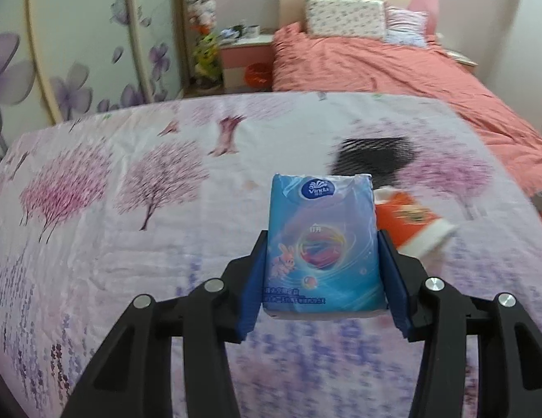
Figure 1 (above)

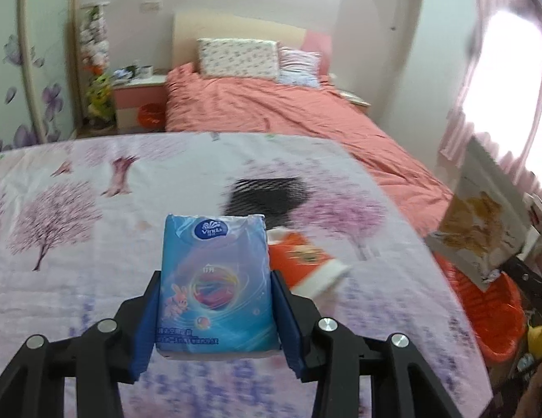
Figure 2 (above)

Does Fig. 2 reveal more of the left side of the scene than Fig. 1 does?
No
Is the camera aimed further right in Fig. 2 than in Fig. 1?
Yes
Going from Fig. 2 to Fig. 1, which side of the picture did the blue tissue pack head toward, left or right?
Right
